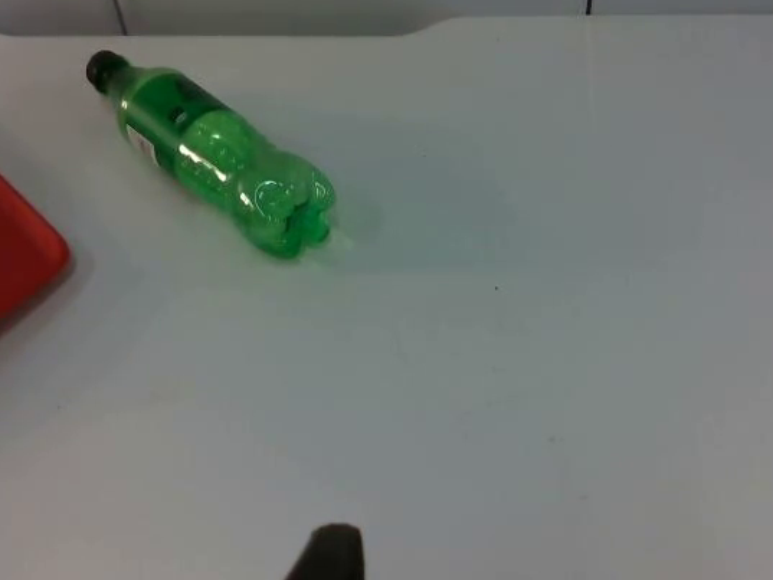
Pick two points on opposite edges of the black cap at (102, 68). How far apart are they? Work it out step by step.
Real span ≈ 2.8 cm
Edges: (91, 83), (115, 53)
Span in the image = √((115 − 91)² + (83 − 53)²) = 38 px
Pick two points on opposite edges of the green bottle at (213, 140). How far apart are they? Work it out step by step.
Real span ≈ 5.7 cm
Edges: (182, 184), (234, 111)
Span in the image = √((234 − 182)² + (184 − 111)²) = 90 px
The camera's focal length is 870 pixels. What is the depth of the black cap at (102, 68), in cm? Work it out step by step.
Distance = focal length × real span ÷ span in the image = 870 × 2.8 ÷ 38 = 64.1 cm
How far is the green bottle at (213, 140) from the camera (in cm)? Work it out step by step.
Distance = focal length × real span ÷ span in the image = 870 × 5.7 ÷ 90 = 55.1 cm
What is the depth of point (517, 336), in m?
0.507
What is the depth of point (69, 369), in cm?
50.7
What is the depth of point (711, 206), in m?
0.569
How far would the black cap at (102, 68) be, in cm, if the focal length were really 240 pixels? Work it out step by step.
Distance = focal length × real span ÷ span in the image = 240 × 2.8 ÷ 38 = 17.7 cm
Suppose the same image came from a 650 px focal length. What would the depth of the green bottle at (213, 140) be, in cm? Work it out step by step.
Distance = focal length × real span ÷ span in the image = 650 × 5.7 ÷ 90 = 41.2 cm
